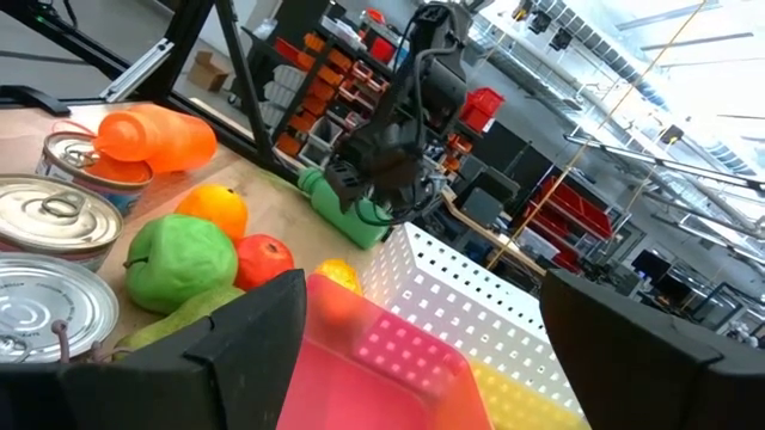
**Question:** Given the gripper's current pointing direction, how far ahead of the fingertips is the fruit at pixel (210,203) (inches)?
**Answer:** About 10.1 in.

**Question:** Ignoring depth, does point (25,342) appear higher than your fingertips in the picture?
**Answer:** No.

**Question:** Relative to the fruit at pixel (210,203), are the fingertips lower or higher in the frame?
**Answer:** The fingertips are lower in the frame.

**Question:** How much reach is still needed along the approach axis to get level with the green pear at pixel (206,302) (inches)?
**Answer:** About 5.0 in along the axis.

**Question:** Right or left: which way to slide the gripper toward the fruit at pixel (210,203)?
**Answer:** Pretty sure it's left.

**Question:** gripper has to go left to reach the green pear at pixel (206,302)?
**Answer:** Yes

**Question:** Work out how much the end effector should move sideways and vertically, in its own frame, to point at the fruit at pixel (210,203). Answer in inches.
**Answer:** Go 7.0 in left and 2.5 in down.

